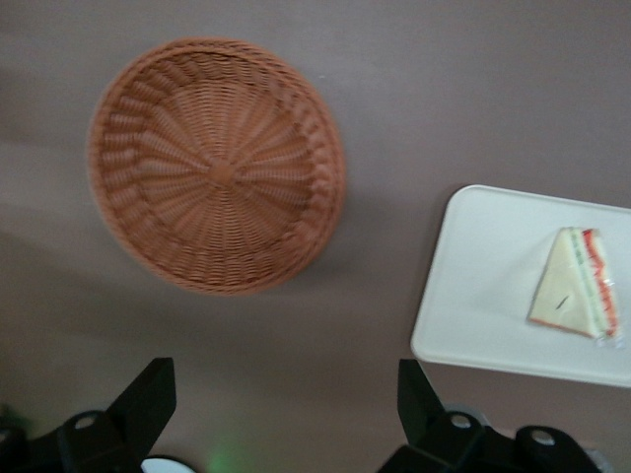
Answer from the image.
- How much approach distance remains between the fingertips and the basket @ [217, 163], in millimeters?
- Roughly 327 millimeters.
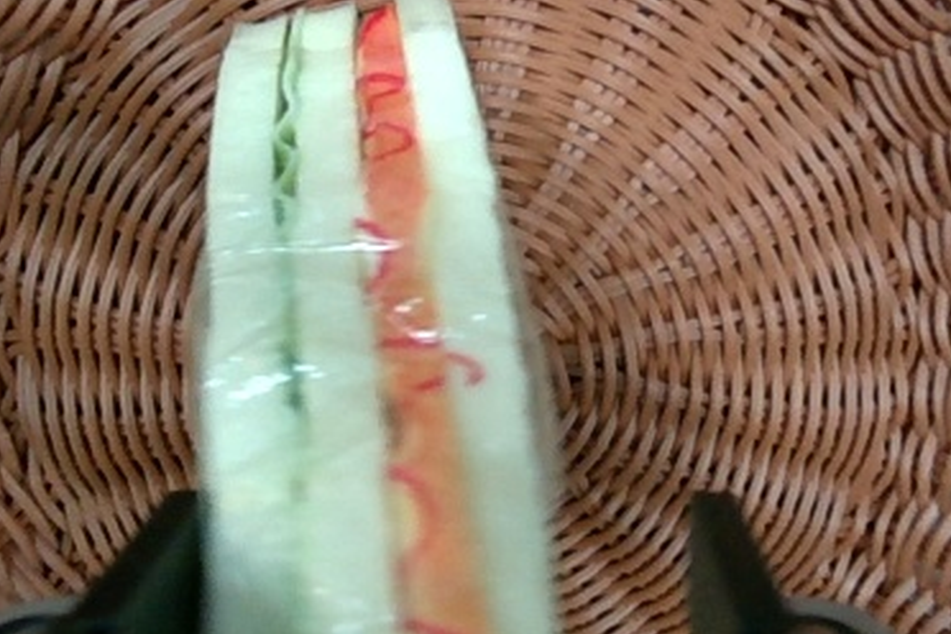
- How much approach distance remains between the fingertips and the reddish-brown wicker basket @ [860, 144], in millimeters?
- Roughly 76 millimeters.
